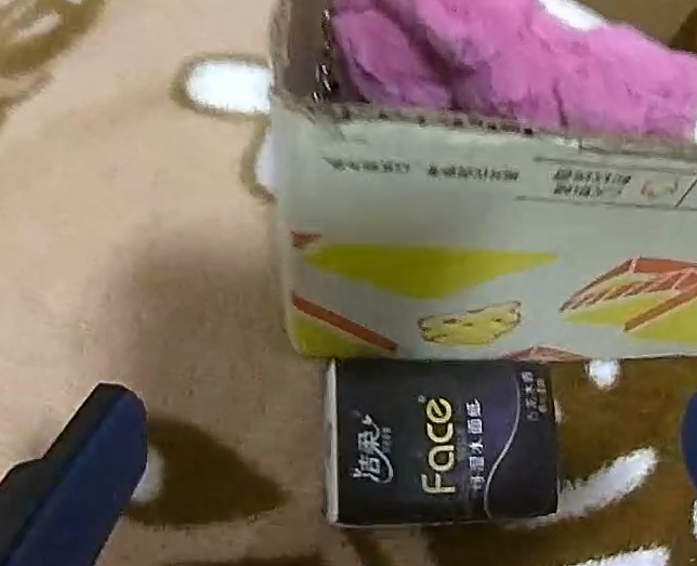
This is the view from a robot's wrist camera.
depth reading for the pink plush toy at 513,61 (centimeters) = 14
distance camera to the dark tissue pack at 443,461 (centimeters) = 18
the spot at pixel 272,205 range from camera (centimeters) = 23
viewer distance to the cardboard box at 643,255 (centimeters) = 15
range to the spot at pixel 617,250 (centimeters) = 14
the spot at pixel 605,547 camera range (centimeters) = 19
